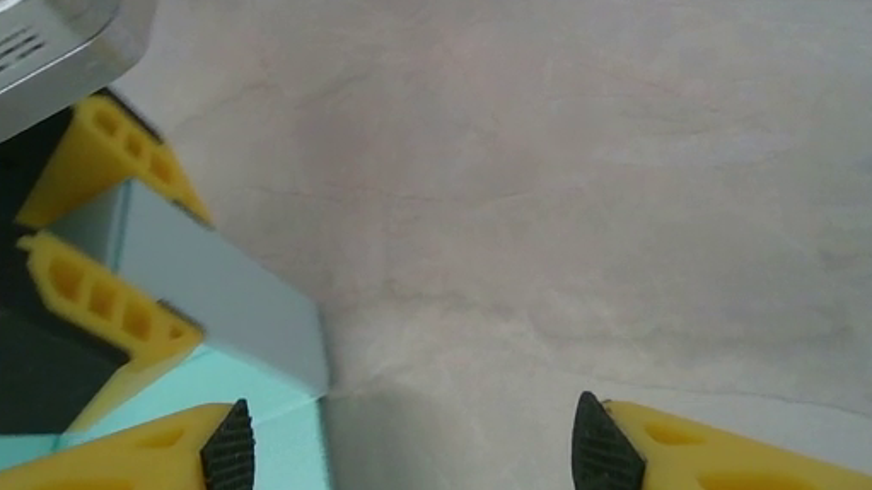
Operator: State the lateral offset of the silver metal block seen at (28, 29) with respect to the gripper tips. Answer in a sentence.
Robot: Measured left/right from the fingertips, the silver metal block seen at (28, 29) sits 70 millimetres to the left.
Operator: What's the depth of the silver metal block seen at (28, 29) in this frame? Answer in a sentence.
Robot: The z-distance from the camera to the silver metal block seen at (28, 29) is 122 millimetres.
Operator: In its own camera frame, must the tool tip rise or drop to point straight at the silver metal block seen at (28, 29)? Answer in a sentence.
Robot: In the wrist camera image, pointing straight at the silver metal block seen at (28, 29) requires the gripper to move up.
